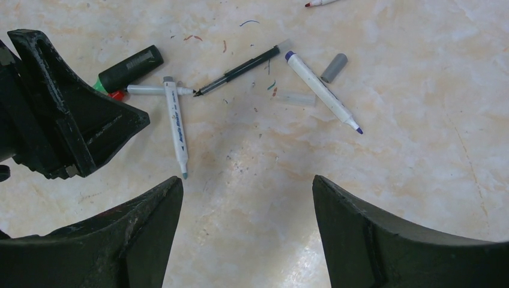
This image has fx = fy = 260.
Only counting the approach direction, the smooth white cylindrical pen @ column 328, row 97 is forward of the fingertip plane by 12.6 cm.
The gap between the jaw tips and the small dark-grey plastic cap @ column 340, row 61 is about 18.1 cm.
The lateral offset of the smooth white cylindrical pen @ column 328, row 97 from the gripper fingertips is 7.9 cm right.
